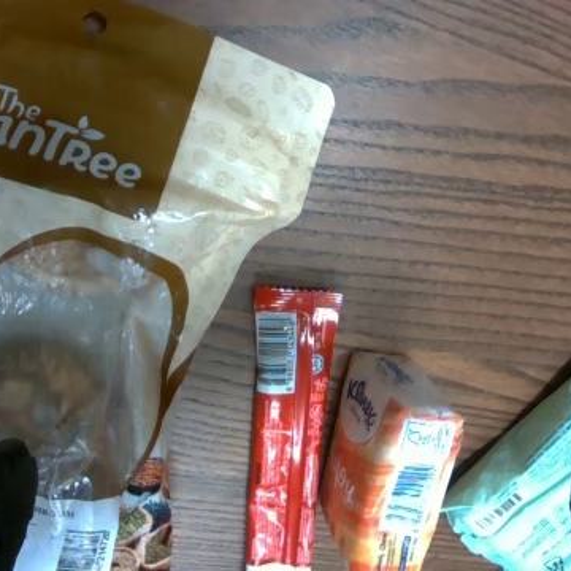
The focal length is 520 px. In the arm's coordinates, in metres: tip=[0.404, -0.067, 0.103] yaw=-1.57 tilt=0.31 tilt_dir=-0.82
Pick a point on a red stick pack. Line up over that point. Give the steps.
Red stick pack: at (294, 311)
Going straight down, the gripper lands at: (230, 306)
Gap right in the picture ≈ 0.023 m
Gap up in the picture ≈ -0.001 m
Picture right, in the arm's axes = (cos(yaw), sin(yaw)) = (cos(-1.57), sin(-1.57)) = (0.001, -1.000)
Picture up, in the arm's axes = (-sin(yaw), cos(yaw)) = (1.000, 0.001)
Move = gap right · picture right + gap up · picture up = 0.023 · (0.001, -1.000) + (-0.001) · (1.000, 0.001) = (-0.001, -0.023) m
Target = tip + move = (0.404, -0.067) + (-0.001, -0.023) = (0.403, -0.090) m
Length of the move = √((-0.001)² + (-0.023)²) = 0.023 m
Lined up already (within 0.02 m)? 0.023 ≥ 0.02, so no
